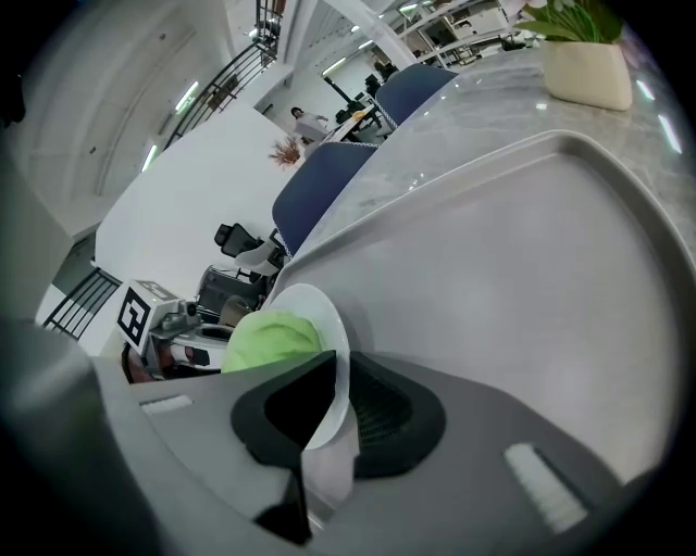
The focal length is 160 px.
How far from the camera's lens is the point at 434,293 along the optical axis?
10.2 cm

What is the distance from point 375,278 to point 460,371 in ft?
0.316

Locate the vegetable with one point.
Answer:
[270, 336]

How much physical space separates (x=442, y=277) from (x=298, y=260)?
19.6cm

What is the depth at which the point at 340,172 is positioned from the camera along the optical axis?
406 millimetres

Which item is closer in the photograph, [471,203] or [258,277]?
[471,203]

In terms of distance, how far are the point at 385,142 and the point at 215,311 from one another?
3.192 m

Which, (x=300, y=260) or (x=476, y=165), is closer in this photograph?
(x=476, y=165)

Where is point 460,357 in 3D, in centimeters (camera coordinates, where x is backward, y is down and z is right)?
(-7.4, 4.7, 6.4)

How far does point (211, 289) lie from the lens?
2100 millimetres

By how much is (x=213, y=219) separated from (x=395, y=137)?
2.989 meters

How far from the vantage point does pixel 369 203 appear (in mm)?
233

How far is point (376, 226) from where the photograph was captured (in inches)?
6.53

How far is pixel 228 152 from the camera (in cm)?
182.6

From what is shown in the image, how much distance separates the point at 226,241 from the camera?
2.128 metres

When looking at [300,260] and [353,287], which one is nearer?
[353,287]

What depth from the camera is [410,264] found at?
0.126 meters

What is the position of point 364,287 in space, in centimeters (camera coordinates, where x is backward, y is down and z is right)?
(-15.1, 1.3, 1.8)
